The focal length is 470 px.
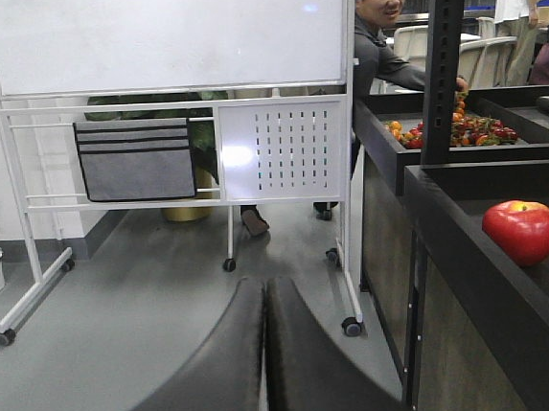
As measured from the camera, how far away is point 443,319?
2.954 feet

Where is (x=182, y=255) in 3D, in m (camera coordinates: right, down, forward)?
(-0.431, 0.234, 2.216)

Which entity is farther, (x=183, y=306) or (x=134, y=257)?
(x=134, y=257)

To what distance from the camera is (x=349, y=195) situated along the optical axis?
1.698 m

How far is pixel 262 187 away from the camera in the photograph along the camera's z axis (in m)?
1.713

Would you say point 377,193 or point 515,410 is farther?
point 377,193

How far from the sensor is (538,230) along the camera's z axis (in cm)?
64.3

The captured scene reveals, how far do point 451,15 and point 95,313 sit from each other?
61.80 inches

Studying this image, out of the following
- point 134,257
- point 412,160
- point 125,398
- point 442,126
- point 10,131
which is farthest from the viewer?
point 134,257

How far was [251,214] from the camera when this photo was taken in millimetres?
2304

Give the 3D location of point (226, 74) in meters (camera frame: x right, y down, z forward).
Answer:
(-0.159, -0.435, 1.558)

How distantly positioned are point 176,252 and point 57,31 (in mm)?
1105

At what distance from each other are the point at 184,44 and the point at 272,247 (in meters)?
1.058

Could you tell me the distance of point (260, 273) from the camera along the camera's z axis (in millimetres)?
2029

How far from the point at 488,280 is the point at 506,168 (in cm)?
39.6

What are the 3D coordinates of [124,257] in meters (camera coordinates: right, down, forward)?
(-0.709, 0.244, 2.232)

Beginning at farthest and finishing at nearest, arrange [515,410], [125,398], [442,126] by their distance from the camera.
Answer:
[125,398], [442,126], [515,410]

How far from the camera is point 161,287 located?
77.26 inches

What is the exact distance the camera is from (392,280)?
135.0 centimetres

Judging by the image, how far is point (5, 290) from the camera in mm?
2005

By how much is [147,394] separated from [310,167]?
0.897 m

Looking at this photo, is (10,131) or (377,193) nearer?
(377,193)

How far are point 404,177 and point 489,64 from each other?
1.644 metres
